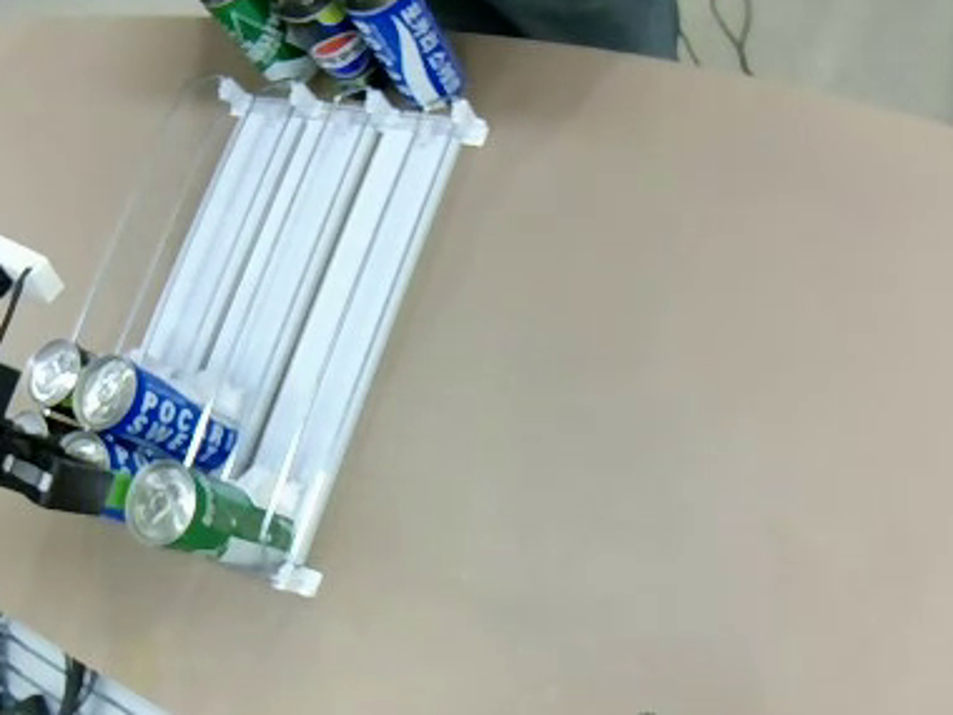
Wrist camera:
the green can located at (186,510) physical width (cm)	4.7
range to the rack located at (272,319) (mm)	699
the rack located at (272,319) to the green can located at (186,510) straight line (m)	0.219
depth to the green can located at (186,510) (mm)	530
